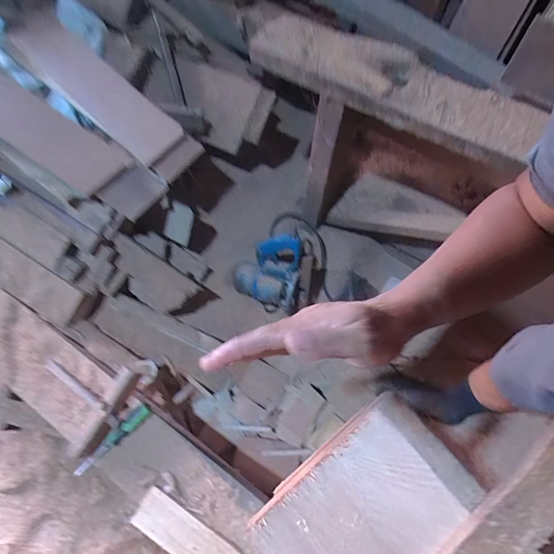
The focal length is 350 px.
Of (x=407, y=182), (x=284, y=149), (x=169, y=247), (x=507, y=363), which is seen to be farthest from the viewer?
(x=284, y=149)

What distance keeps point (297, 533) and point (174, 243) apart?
35.01 inches

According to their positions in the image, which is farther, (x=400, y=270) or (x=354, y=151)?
(x=400, y=270)

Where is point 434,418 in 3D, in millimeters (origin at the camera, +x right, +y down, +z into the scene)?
(469, 422, 1052)

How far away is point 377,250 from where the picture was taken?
116.9 cm

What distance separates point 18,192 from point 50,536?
0.862 m

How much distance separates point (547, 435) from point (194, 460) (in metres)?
0.651

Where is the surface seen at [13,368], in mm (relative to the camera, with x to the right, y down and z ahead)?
(-588, 203, 786)

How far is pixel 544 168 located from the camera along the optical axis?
12.66 inches

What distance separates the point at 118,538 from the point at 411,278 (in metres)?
1.026

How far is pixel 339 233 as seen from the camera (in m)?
1.126

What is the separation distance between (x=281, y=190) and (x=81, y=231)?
672mm

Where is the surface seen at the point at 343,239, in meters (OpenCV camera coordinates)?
(0.214, -0.120, 1.135)

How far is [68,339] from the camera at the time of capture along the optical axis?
82.4cm

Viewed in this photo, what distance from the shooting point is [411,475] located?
273mm

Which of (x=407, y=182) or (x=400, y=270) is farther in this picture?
(x=400, y=270)

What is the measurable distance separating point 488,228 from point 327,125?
0.483 metres

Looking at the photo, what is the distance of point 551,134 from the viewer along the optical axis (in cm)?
30.4

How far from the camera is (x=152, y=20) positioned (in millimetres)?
939

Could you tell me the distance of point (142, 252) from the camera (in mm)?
948

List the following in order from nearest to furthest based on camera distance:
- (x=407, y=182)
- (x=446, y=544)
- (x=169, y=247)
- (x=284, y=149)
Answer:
(x=446, y=544) < (x=407, y=182) < (x=169, y=247) < (x=284, y=149)

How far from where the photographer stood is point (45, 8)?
85.9cm

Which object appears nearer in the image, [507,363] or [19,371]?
[507,363]
